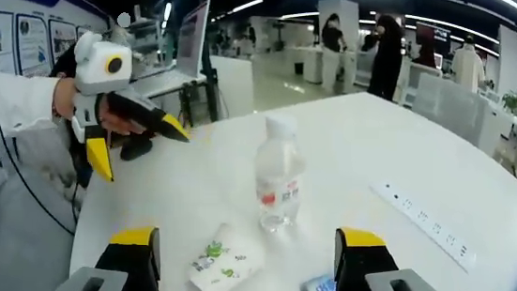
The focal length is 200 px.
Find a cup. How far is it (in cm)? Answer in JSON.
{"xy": [233, 257], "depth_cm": 18.2}
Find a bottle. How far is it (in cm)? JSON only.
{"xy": [279, 161], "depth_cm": 20.8}
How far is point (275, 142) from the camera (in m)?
0.208
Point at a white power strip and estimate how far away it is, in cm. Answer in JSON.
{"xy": [399, 201], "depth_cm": 27.2}
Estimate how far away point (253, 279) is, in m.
0.206
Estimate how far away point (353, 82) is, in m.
2.600
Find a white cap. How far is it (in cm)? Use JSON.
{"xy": [281, 126], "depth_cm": 19.6}
